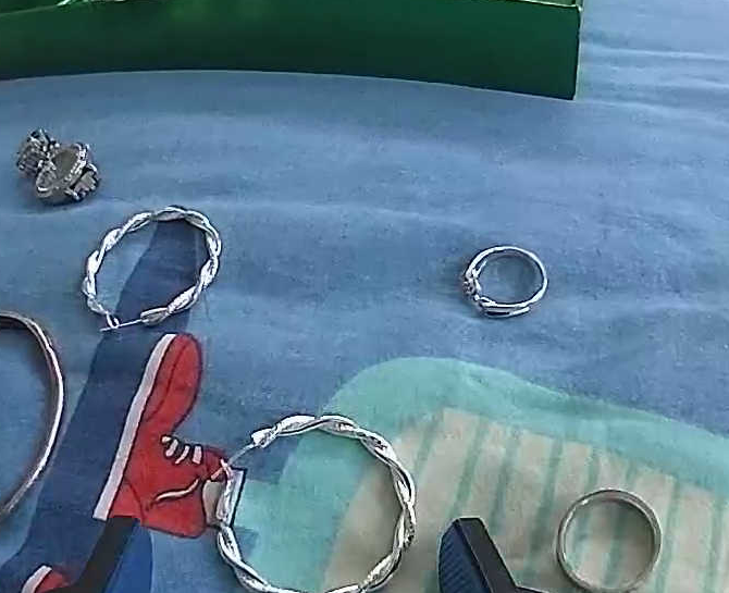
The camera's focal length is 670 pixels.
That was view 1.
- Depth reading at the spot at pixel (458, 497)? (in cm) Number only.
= 12.5
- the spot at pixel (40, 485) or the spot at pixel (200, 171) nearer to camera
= spot at pixel (40, 485)
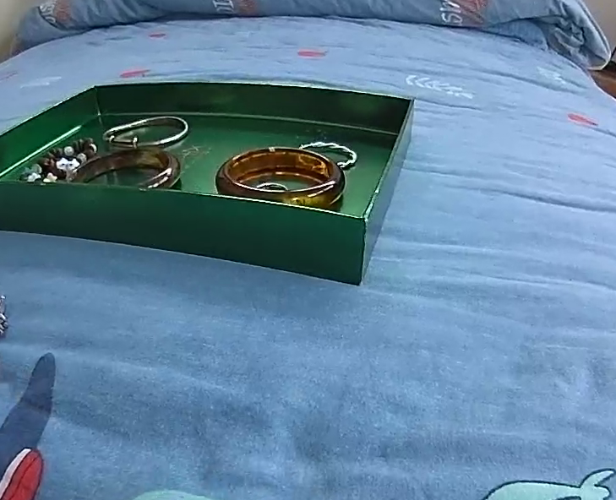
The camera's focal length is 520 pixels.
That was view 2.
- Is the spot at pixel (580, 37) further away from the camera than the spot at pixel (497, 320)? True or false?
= True
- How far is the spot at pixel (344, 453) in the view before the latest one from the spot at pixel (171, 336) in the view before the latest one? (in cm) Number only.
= 5.4
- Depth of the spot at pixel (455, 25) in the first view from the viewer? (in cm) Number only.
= 21.3
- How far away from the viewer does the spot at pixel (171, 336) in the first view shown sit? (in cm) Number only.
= 15.7
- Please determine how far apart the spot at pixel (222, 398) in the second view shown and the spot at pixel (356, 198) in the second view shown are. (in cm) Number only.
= 17.0
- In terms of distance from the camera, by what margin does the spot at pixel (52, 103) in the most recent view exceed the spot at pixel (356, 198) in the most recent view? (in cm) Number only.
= 25.9
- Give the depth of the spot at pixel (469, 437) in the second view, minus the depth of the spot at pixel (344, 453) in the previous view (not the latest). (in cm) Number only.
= 3.1
